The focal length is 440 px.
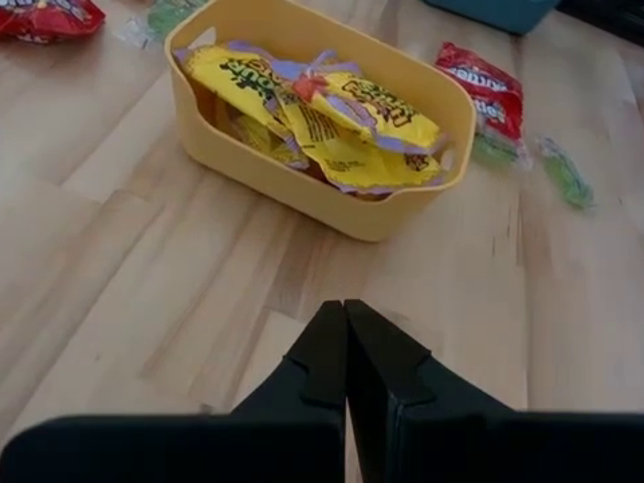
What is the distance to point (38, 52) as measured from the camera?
250mm

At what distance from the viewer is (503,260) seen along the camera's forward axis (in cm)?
26.9

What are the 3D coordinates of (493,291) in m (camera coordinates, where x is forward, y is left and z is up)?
(0.253, -0.097, -0.029)

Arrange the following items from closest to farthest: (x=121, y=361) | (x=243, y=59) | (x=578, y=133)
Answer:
(x=121, y=361)
(x=243, y=59)
(x=578, y=133)

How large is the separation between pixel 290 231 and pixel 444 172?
8.5 cm

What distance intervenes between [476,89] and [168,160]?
0.25 m

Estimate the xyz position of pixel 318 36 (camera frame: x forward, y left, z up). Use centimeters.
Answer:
(26.2, 0.2, 12.3)

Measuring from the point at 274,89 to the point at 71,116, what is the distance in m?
0.12

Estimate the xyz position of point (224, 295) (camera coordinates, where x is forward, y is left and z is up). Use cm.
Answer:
(19.9, 4.5, -2.5)

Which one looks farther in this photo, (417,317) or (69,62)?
(69,62)

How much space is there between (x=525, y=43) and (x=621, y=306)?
0.31m

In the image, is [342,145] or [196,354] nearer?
[196,354]

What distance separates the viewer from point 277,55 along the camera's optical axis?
0.27 m

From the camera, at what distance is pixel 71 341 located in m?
0.17

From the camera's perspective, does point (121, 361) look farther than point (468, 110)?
No

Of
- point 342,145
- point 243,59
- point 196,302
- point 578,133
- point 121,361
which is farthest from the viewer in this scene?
point 578,133

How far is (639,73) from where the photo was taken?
0.51 meters

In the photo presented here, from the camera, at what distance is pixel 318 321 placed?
9.1 centimetres

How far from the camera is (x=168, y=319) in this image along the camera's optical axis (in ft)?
0.61

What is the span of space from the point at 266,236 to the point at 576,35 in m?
0.50

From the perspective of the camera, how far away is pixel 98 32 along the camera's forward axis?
27.6 cm

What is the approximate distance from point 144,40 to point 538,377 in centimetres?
31.2

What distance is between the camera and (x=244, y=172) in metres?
0.23
